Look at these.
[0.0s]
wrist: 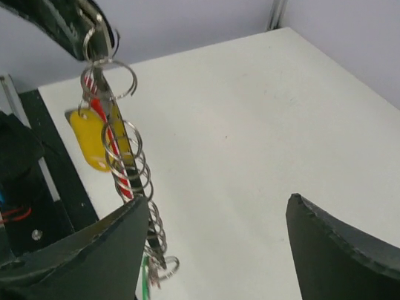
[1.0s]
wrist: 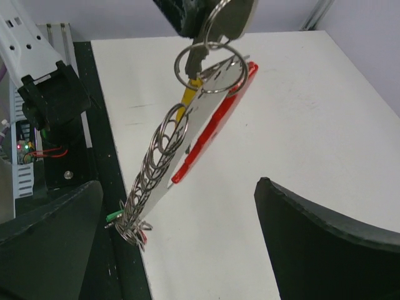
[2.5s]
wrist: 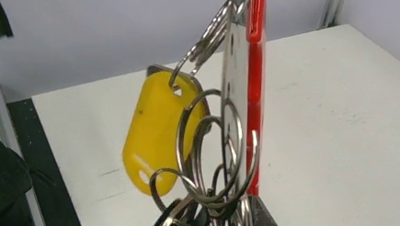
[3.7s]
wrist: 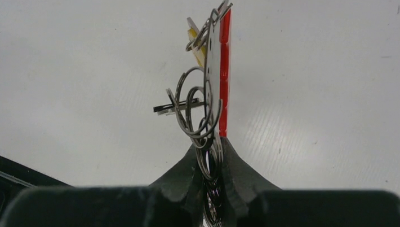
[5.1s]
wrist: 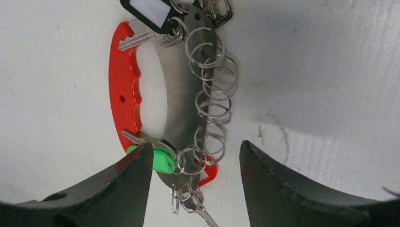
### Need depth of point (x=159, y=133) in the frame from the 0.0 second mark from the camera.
617 mm

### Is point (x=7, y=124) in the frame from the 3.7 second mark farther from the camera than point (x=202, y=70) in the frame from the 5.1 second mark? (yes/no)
yes

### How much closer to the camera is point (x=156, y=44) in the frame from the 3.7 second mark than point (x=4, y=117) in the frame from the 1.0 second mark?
74 mm

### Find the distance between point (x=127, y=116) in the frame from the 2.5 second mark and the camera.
646 mm

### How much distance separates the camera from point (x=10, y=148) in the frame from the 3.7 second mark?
410 mm

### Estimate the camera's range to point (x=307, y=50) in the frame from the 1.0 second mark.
780 mm

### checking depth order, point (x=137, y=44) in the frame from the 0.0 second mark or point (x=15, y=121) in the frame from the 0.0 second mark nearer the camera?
point (x=15, y=121) in the frame from the 0.0 second mark

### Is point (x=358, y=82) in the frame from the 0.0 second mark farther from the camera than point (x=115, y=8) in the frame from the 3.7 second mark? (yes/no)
yes

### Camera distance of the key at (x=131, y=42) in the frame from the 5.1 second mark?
182 mm

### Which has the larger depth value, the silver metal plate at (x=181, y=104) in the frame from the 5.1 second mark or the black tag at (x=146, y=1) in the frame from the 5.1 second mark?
the silver metal plate

